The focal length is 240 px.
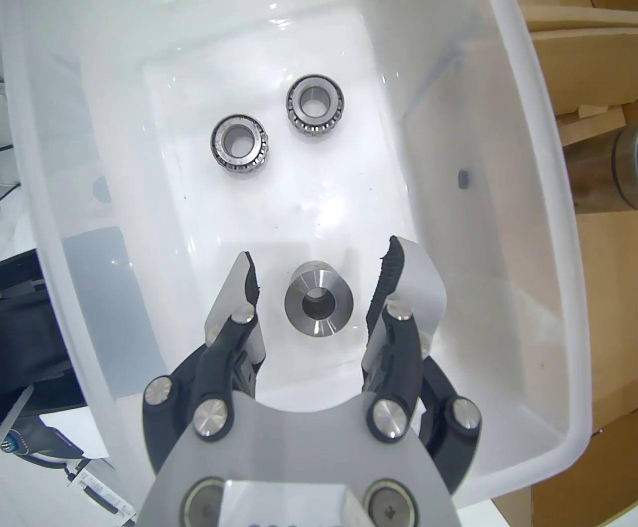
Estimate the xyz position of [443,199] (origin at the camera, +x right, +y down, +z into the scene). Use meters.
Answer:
(0.081, -0.033, 0.142)

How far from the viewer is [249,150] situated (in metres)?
0.16

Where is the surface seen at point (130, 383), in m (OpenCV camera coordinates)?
(-0.147, 0.107, 0.186)

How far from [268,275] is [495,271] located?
141mm

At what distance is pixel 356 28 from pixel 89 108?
0.687 feet

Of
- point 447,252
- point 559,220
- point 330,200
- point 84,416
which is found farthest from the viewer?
point 84,416

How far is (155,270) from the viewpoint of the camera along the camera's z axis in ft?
0.58

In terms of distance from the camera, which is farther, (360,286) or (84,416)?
(84,416)

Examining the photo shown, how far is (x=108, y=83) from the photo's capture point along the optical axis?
0.549ft

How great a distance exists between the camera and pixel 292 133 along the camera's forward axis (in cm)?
17.1

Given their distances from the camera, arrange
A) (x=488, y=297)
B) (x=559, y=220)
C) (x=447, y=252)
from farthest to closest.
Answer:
(x=447, y=252) → (x=488, y=297) → (x=559, y=220)

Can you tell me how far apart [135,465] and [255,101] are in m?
0.22

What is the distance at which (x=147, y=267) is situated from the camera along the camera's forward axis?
7.00 inches

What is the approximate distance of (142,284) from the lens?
0.587 ft

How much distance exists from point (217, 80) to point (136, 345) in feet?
0.69

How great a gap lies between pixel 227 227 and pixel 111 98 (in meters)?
0.13

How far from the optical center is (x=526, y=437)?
0.10m

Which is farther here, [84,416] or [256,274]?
[84,416]

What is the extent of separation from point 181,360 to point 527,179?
0.778ft

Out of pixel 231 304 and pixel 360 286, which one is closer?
pixel 231 304

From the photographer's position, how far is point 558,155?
7.9cm

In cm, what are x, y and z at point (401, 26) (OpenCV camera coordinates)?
(5.4, -13.5, 13.3)

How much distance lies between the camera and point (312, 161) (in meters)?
0.17
